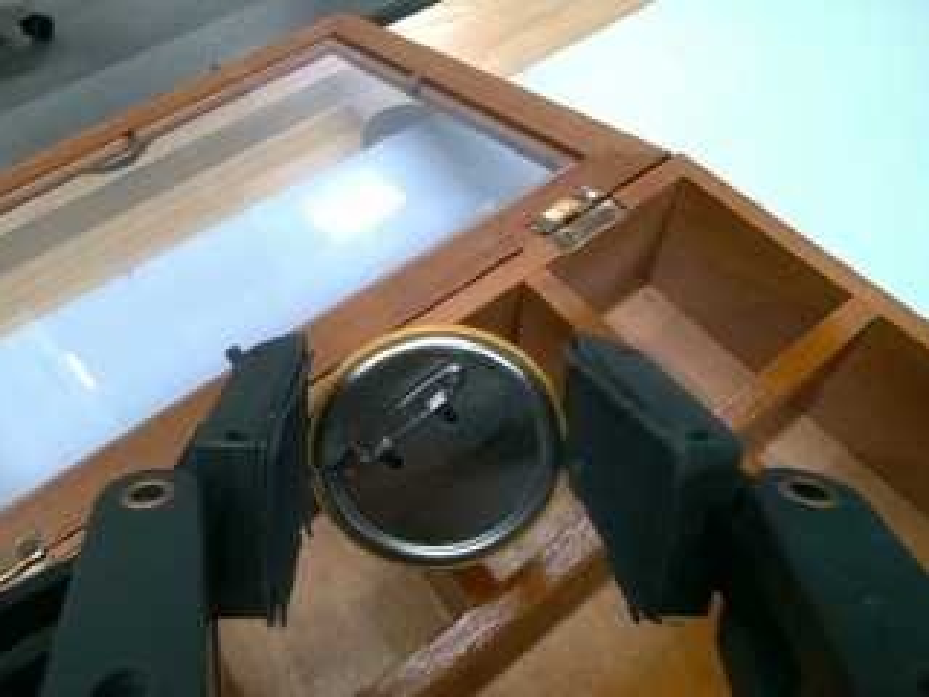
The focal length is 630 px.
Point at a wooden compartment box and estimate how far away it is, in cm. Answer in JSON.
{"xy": [849, 390], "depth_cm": 17.7}
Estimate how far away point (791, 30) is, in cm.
30.4
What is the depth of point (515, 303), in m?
0.175
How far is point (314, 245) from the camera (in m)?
0.243
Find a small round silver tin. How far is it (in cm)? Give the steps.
Position in the image: (436, 437)
Endpoints: (436, 329), (436, 564)
Apparent span = 564 - 329 = 235 px
True span: about 3.6 cm
Depth = focal length * true span / apparent span = 630 * 3.6 / 235 = 9.7 cm
